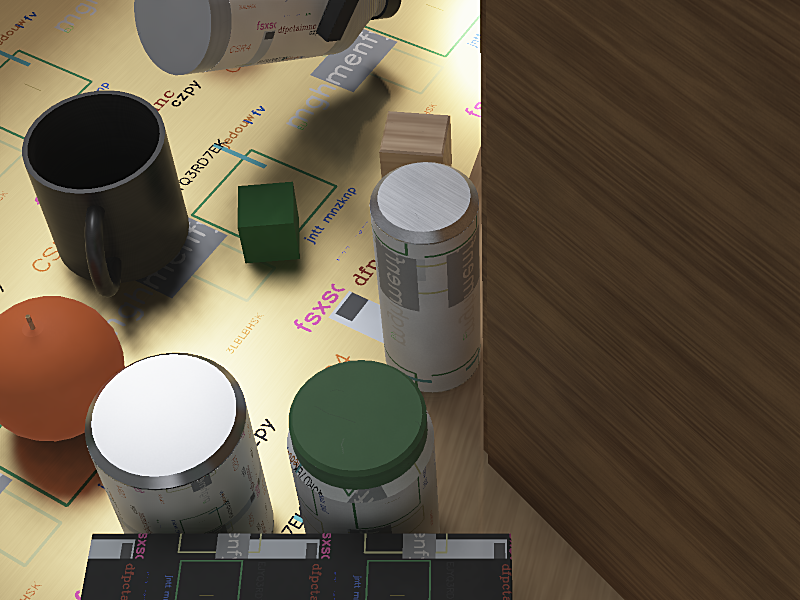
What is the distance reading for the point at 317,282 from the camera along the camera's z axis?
32.12 inches

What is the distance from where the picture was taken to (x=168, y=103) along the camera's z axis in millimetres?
915

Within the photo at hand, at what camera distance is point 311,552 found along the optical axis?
2.013ft

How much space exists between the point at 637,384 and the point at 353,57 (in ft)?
1.469

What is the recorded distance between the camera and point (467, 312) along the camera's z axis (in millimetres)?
715

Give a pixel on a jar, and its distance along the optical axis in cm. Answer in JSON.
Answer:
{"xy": [363, 452], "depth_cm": 60.8}

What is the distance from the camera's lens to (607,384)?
57.2cm

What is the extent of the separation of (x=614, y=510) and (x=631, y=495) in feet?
0.085

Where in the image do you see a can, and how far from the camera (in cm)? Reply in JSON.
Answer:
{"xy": [428, 273], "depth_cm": 67.6}

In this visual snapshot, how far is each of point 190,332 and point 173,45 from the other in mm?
164

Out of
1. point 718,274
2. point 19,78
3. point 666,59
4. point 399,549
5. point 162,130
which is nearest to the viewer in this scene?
point 666,59

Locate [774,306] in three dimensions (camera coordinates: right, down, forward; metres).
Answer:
(0.120, 0.002, 0.446)

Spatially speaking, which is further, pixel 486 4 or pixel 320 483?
pixel 320 483

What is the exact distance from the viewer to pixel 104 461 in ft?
2.032

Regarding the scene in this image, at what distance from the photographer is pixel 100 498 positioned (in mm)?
734

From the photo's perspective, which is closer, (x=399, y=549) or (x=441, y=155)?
(x=399, y=549)

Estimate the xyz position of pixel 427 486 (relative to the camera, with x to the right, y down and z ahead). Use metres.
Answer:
(0.013, 0.086, 0.640)

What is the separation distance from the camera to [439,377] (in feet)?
2.448

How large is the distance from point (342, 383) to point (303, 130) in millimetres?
302
